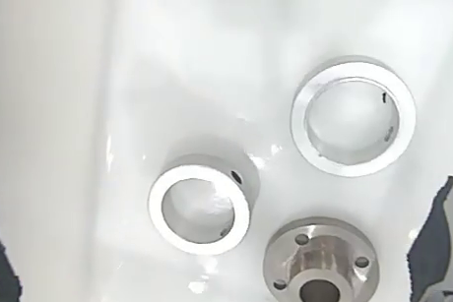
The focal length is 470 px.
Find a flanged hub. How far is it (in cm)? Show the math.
Location: (316, 270)
Edge pixels: (263, 269), (378, 269)
Size in pixels = 378 − 263 = 115 px
Real size ≈ 5.4 cm
Depth = focal length × real size ÷ size in pixels = 470 × 5.4 ÷ 115 = 22.1 cm
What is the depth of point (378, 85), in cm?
18.7
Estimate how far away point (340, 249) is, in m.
0.217
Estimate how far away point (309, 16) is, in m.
0.192
